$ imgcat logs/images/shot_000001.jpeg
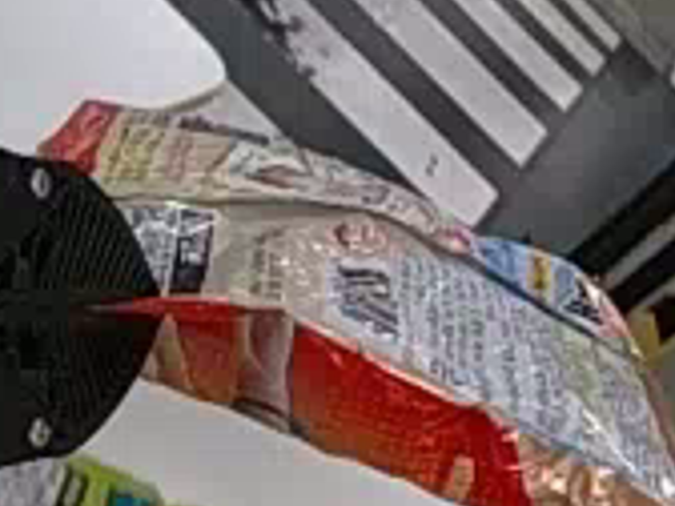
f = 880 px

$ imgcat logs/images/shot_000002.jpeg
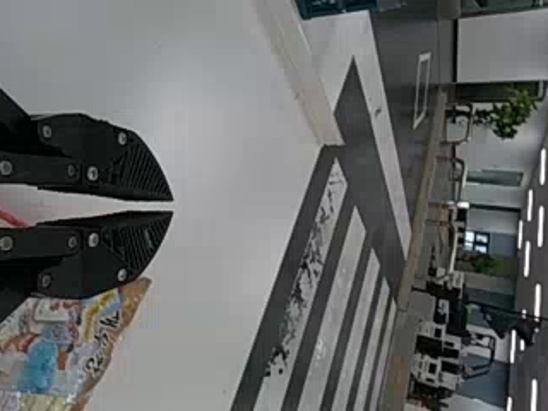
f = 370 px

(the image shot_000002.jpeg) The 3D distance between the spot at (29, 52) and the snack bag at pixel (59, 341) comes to 0.2 metres.
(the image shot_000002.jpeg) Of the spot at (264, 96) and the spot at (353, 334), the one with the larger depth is the spot at (353, 334).
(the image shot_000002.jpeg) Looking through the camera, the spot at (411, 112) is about 5.4 metres away.
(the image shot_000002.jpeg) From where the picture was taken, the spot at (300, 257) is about 2.5 metres away.
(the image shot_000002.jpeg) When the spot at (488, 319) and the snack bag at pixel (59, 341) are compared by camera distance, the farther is the spot at (488, 319).
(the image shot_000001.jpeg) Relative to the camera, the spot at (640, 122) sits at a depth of 4.7 metres.
